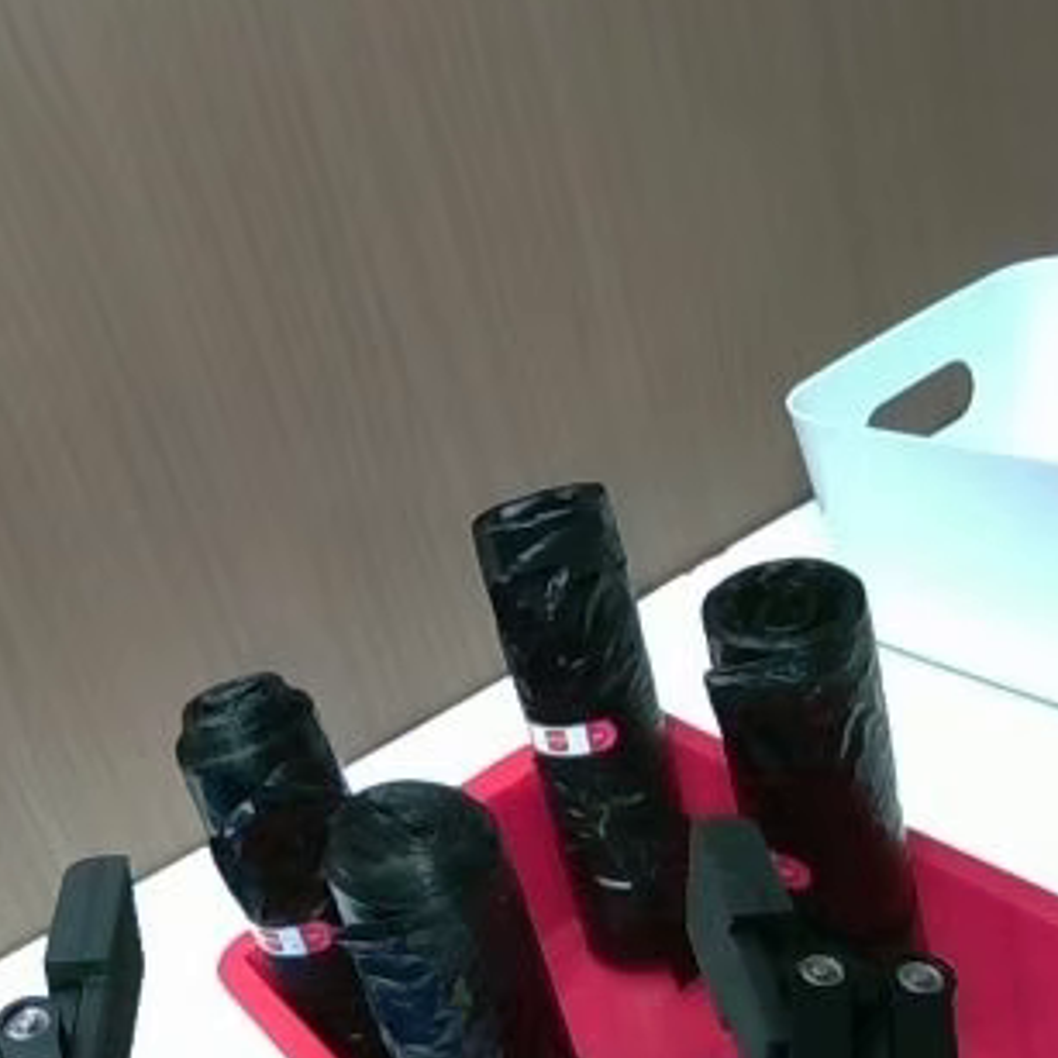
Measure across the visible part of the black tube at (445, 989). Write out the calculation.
Physical size ≈ 3.9 cm
Opposite edges: (377, 1014), (539, 956)
Size in pixels = √((539 - 377)² + (1014 - 956)²) = 172 px
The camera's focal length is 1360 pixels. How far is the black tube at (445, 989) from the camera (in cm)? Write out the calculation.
Distance = focal length · physical size / size in pixels = 1360 · 3.9 / 172 = 30.8 cm
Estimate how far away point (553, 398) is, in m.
0.655
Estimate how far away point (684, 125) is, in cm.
66.1
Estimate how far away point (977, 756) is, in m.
0.514
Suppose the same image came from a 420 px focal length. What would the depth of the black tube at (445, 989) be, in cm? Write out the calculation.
Distance = focal length · physical size / size in pixels = 420 · 3.9 / 172 = 9.5 cm
